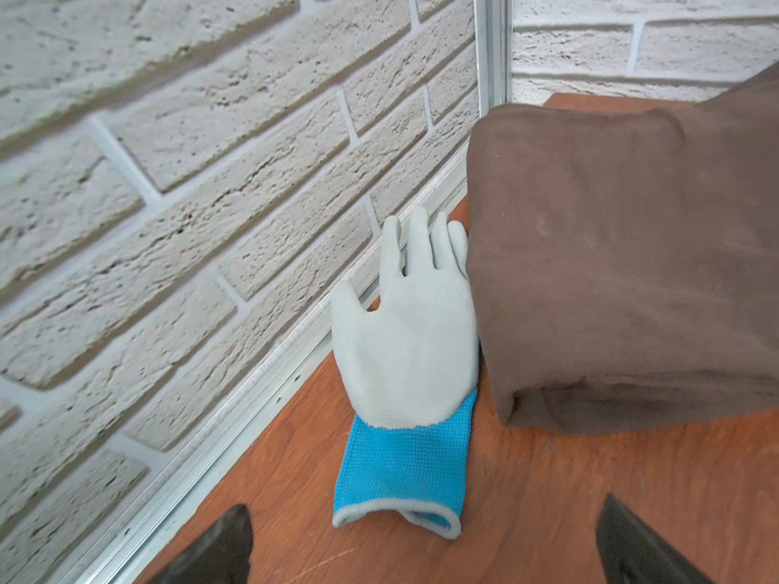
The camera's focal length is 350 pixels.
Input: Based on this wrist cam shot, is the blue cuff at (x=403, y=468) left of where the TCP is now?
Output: Yes
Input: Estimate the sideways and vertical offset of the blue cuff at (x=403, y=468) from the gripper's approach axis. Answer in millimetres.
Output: Move 13 millimetres left and 62 millimetres down.
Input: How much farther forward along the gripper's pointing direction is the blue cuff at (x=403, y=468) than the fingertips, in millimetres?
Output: That'd be 67 millimetres.
